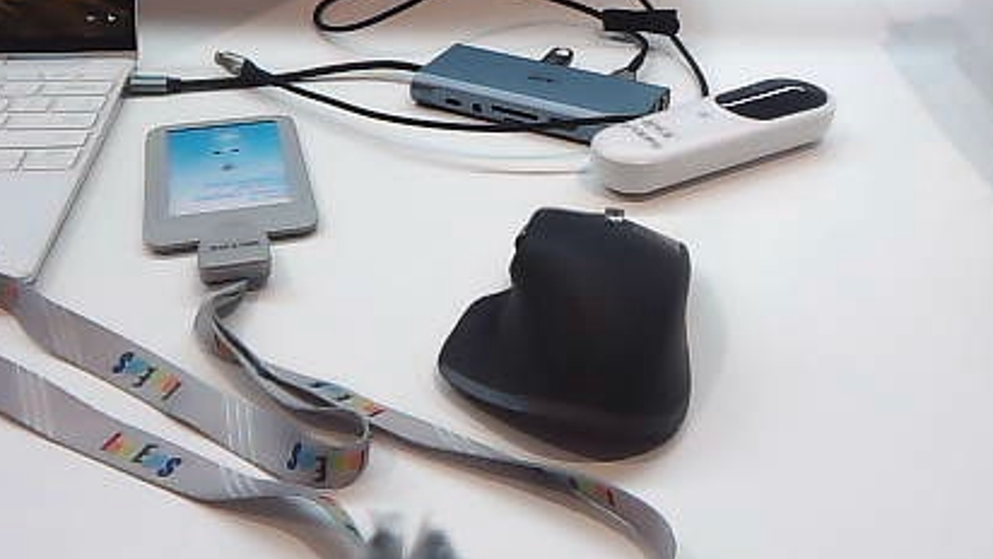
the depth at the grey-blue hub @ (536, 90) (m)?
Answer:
Looks like 0.537 m.
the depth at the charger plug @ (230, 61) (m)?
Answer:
Looks like 0.581 m.
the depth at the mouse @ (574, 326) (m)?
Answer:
Looks like 0.342 m.
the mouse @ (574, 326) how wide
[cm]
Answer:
Just about 6.7 cm.
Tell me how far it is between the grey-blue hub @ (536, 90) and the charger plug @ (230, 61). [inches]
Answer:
Straight line: 6.6 in.
